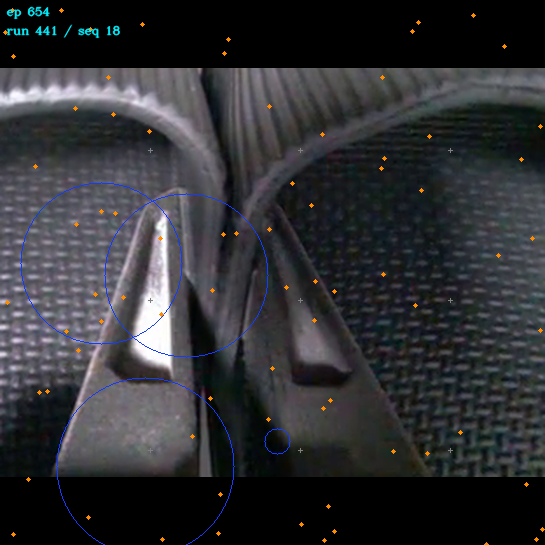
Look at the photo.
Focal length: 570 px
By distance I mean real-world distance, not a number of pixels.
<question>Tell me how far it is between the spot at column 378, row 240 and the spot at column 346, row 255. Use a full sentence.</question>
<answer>Taking depth into account, the spot at column 378, row 240 and the spot at column 346, row 255 are 10 millimetres apart.</answer>
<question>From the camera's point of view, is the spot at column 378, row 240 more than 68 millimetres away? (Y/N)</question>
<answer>Y</answer>
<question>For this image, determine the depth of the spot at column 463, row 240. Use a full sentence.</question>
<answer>The depth at the spot at column 463, row 240 is 163 millimetres.</answer>
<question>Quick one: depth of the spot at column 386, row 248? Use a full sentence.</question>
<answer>The camera is separated from the spot at column 386, row 248 by 156 millimetres.</answer>
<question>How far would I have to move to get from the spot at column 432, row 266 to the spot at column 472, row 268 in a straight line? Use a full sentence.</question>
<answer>The real-world distance between the spot at column 432, row 266 and the spot at column 472, row 268 is approximately 11 millimetres.</answer>
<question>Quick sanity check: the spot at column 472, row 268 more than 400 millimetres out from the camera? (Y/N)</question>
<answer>N</answer>
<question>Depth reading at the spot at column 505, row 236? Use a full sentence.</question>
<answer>The spot at column 505, row 236 is at a depth of 166 millimetres.</answer>
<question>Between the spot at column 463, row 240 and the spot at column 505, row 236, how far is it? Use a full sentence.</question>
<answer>The 3D distance between the spot at column 505, row 236 and the spot at column 463, row 240 comes to 12 millimetres.</answer>
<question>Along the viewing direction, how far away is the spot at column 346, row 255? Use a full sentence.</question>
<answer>From the viewpoint of this photo, the spot at column 346, row 255 is 153 millimetres away.</answer>
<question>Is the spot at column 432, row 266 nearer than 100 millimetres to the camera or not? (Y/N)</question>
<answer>N</answer>
